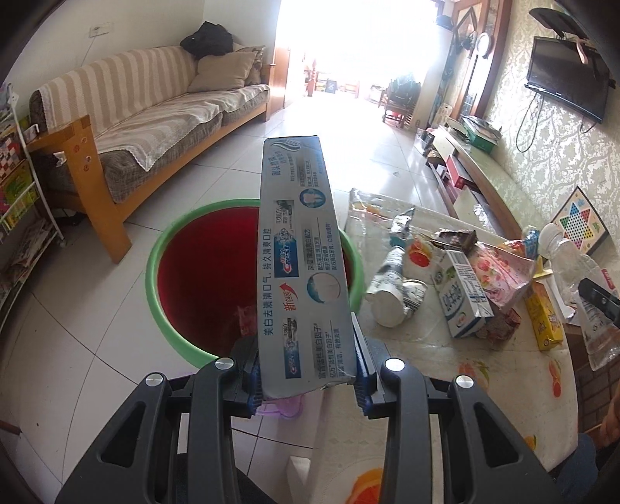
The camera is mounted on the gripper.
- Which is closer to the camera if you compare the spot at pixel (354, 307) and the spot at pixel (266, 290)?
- The spot at pixel (266, 290).
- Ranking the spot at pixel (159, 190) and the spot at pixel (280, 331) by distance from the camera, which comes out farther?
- The spot at pixel (159, 190).
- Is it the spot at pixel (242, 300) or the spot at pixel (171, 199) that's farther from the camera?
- The spot at pixel (171, 199).
